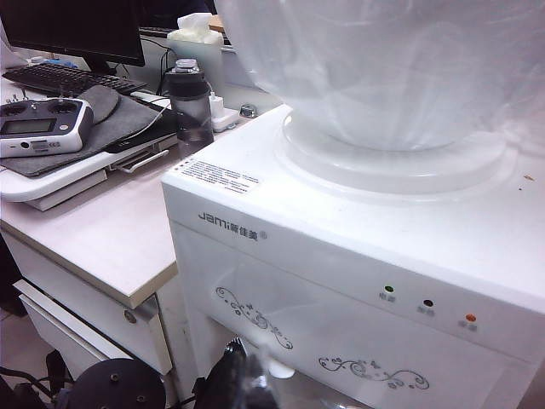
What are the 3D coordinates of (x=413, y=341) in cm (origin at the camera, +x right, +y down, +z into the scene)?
(9.0, 9.1, 25.7)

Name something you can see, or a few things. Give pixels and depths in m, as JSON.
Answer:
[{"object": "keyboard", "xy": [60, 78], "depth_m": 1.011}, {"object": "remote controller", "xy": [38, 123], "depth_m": 0.688}, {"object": "smoky-grey bottle", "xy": [189, 106], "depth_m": 0.697}]

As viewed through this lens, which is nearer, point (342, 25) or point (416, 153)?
point (342, 25)

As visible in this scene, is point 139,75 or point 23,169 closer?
point 23,169

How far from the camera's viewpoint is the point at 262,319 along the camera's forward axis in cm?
33.7

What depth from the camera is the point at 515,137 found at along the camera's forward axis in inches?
13.96

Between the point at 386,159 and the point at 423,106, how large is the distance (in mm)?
64

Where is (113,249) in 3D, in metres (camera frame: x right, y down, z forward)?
(-0.242, 0.068, 0.574)

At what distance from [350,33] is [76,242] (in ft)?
1.748

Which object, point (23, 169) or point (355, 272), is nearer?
point (355, 272)

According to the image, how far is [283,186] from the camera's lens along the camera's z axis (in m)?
0.310

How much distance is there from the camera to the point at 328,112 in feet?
0.887

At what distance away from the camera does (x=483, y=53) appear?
21.0 cm

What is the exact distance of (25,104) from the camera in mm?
732

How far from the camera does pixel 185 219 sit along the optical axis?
1.103 ft

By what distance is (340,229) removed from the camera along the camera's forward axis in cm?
26.2

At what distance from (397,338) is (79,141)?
639mm

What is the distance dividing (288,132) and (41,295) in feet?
2.219
